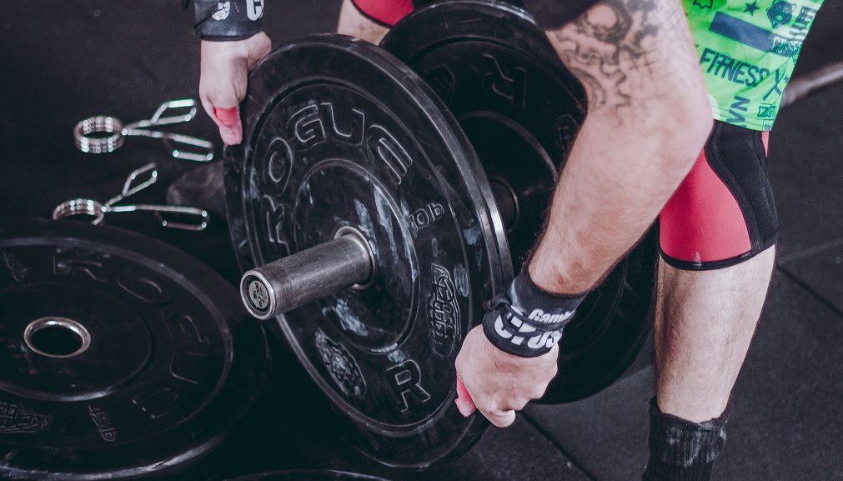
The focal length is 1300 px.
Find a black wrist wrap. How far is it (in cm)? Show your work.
Location: (528, 318)
Edge pixels: (483, 331), (584, 298)
Size in the image = √((584 − 483)² + (331 − 298)²) = 106 px
Physical size ≈ 10.0 cm
Depth = focal length × physical size / size in the image = 1300 × 10.0 / 106 = 122.6 cm
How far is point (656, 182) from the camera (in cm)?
112.7
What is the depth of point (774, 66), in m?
1.325
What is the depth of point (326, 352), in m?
1.551
